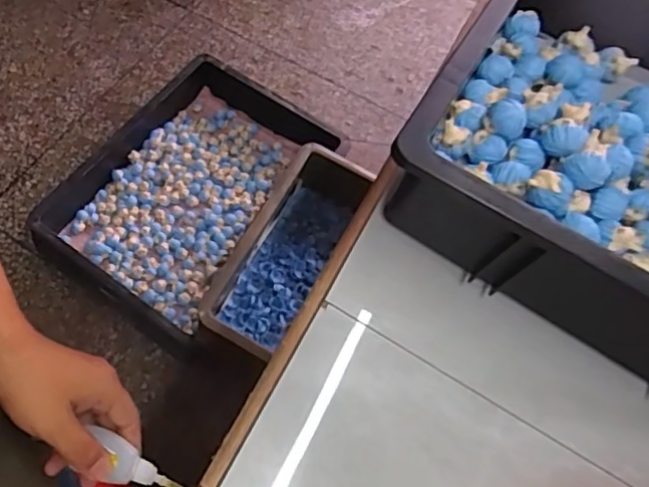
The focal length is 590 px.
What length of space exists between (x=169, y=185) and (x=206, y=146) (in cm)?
13.7

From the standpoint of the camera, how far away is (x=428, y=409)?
406 mm

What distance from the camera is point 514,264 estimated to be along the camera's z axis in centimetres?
41.7

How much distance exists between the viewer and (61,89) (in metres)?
1.275

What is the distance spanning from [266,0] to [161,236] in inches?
30.91

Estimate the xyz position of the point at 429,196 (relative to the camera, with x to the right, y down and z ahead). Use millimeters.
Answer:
(62, -31, 396)

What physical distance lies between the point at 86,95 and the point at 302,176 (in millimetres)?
563

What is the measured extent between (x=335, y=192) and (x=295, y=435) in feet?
2.728

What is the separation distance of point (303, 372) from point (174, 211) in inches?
34.49

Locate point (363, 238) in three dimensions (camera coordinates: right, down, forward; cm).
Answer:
(2.5, -0.5, 45.1)

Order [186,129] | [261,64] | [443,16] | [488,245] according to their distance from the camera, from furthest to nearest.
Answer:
1. [443,16]
2. [261,64]
3. [186,129]
4. [488,245]

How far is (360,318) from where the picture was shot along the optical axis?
41.9 cm

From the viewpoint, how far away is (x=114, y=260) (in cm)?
111.7

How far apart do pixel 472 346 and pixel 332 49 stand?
127.4 centimetres

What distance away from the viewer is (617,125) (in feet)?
1.650

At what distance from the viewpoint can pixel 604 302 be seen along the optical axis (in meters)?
0.402

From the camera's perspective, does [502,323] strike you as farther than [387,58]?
No

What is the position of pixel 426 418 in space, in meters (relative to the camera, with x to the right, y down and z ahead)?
(0.058, 0.106, 0.403)

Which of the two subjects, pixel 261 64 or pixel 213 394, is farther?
pixel 261 64

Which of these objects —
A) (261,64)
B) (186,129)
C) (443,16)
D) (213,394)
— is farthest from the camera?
(443,16)

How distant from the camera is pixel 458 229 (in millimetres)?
416

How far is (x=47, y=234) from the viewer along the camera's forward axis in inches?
39.71

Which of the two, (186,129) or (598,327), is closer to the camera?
(598,327)
